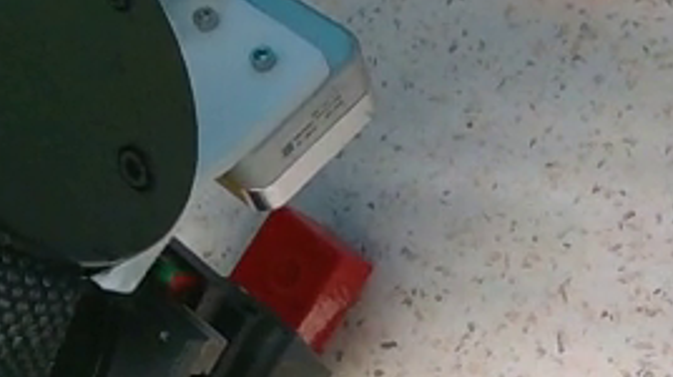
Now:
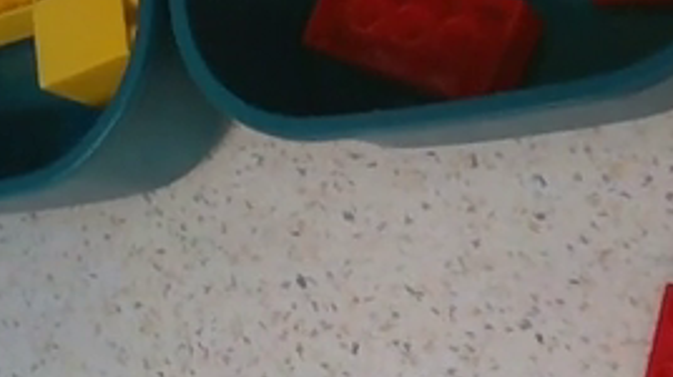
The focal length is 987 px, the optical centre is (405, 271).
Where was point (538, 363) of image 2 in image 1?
out of view
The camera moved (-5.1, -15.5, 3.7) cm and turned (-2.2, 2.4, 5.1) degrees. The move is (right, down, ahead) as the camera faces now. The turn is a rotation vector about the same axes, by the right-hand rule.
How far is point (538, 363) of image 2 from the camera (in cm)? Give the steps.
In image 1: out of view, so can't triangulate
Depth by eye: about 28.2 cm
